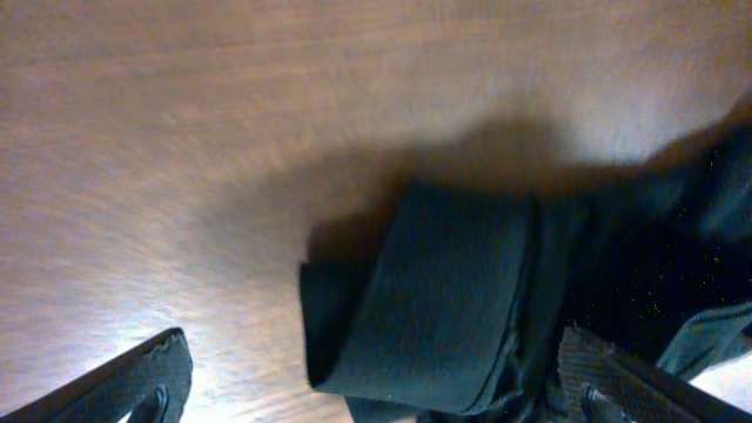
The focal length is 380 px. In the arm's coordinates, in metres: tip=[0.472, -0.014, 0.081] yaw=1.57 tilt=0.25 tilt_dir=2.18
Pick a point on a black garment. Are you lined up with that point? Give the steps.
Black garment: pixel (435, 322)
Going straight down, the gripper lands at: (336, 226)
Offset right in the image: about 0.033 m
Offset up in the image: about -0.025 m
Image right, in the arm's axes = (cos(yaw), sin(yaw)) = (cos(1.57), sin(1.57)) = (0.001, 1.000)
Image up, in the arm's axes = (-sin(yaw), cos(yaw)) = (-1.000, 0.001)
Move = offset right * image right + offset up * image up = 0.033 * (0.001, 1.000) + (-0.025) * (-1.000, 0.001) = (0.025, 0.033) m
Target = tip + move = (0.472, -0.014) + (0.025, 0.033) = (0.497, 0.019) m
Distance to move = sqrt(0.025^2 + 0.033^2) = 0.041 m
Lined up (within 0.02 m)? 0.041 >= 0.02, so no
